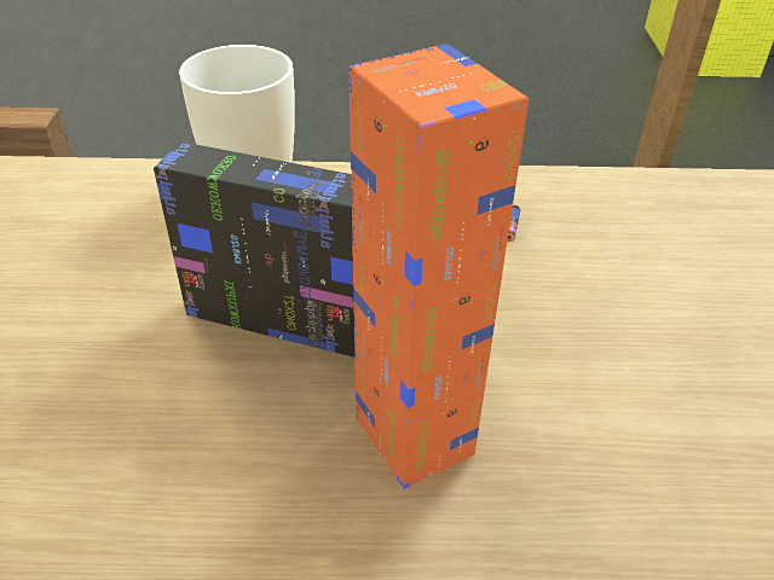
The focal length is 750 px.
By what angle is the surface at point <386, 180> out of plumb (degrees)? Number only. 0
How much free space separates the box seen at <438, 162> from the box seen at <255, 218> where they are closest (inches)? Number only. 0.8
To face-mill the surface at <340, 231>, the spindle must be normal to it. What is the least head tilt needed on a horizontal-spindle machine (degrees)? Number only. 0
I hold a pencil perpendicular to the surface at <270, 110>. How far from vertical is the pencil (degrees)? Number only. 88
